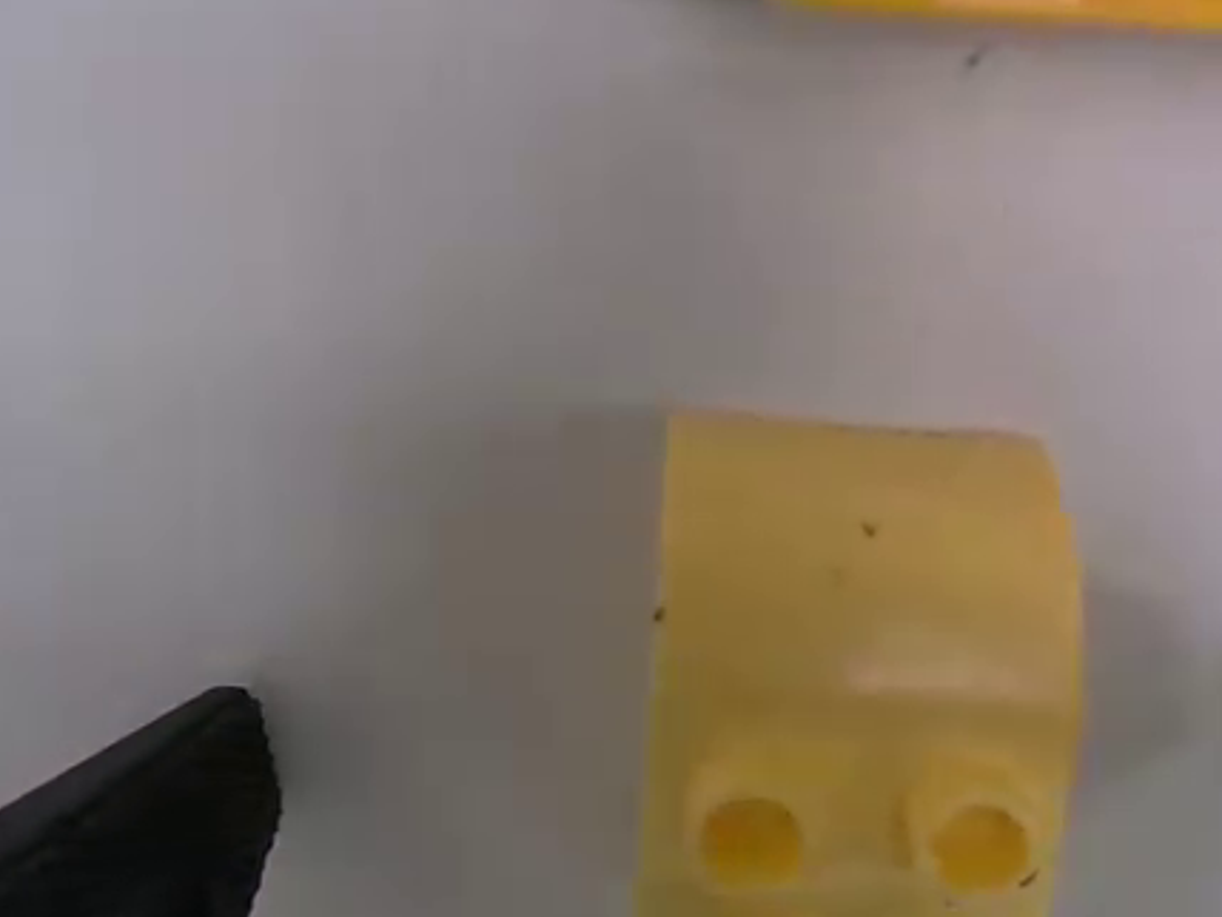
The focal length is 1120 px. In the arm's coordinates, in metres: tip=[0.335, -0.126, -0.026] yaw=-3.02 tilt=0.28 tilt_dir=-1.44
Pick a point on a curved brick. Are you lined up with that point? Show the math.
Curved brick: pixel (873, 559)
Where the gripper would land: (770, 744)
Offset right in the picture ≈ 0.008 m
Offset up in the picture ≈ 0.021 m
Picture right, in the arm's axes = (cos(yaw), sin(yaw)) = (cos(-3.02), sin(-3.02)) = (-0.993, -0.121)
Picture up, in the arm's axes = (-sin(yaw), cos(yaw)) = (0.121, -0.993)
Move = offset right × picture right + offset up × picture up = 0.008 × (-0.993, -0.121) + 0.021 × (0.121, -0.993) = (-0.005, -0.022) m
New position = tip + move = (0.335, -0.126) + (-0.005, -0.022) = (0.330, -0.148) m
Distance to move = √((-0.005)² + (-0.022)²) = 0.023 m
Lined up (within 0.02 m)? 0.023 ≥ 0.02, so no
